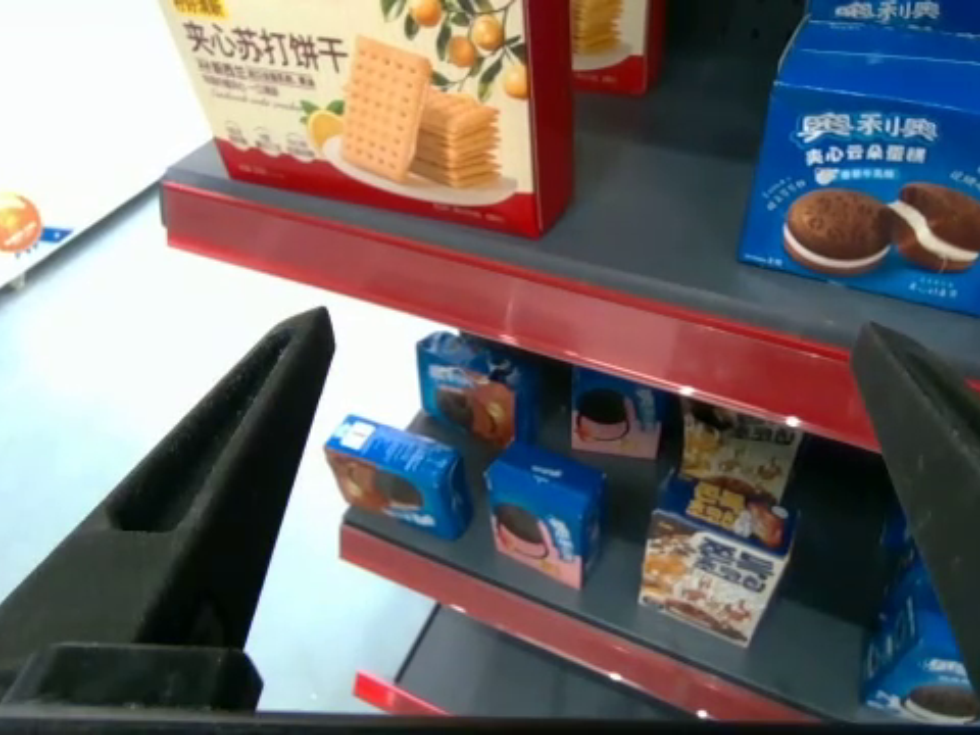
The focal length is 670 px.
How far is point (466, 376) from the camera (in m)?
0.723
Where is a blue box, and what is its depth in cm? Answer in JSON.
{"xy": [401, 476], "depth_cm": 64.4}
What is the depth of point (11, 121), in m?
1.627
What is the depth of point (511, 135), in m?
0.312
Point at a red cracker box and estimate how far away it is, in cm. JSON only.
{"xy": [613, 52], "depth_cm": 44.4}
